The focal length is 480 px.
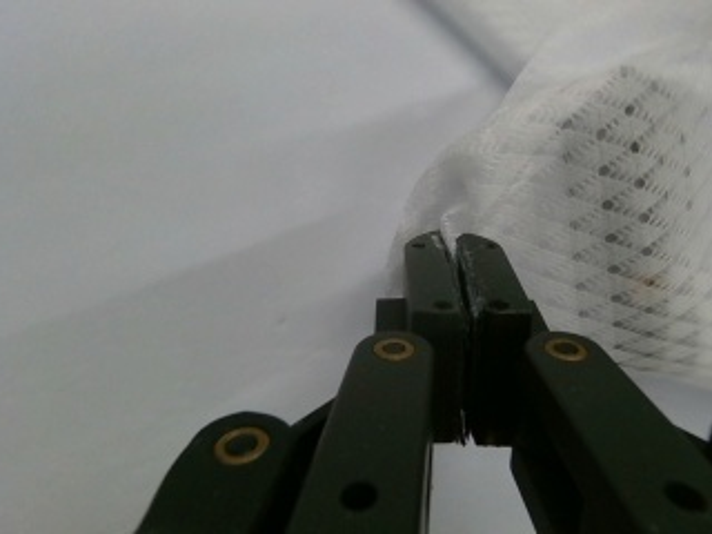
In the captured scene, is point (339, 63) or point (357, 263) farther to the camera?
point (339, 63)

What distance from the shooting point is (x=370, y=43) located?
169 mm

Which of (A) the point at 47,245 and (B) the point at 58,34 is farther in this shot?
(B) the point at 58,34

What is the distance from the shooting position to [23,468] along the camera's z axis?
0.105 m

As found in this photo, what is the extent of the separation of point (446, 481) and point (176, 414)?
67 mm

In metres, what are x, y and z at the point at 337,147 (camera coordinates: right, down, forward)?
(-0.005, -0.037, 0.150)

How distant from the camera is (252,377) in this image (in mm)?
120

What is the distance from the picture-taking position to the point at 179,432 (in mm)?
112

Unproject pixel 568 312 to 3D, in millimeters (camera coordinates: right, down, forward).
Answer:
(67, 14, 146)

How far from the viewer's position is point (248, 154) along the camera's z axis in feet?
0.467

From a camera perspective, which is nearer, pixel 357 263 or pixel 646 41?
pixel 357 263

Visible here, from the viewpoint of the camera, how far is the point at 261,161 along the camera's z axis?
0.468 feet

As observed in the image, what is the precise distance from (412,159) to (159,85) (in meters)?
0.078

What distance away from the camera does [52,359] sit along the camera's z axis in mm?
113

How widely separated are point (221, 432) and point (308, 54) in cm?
13.4

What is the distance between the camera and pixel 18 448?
0.347ft

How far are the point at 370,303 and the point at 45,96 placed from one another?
0.337 ft
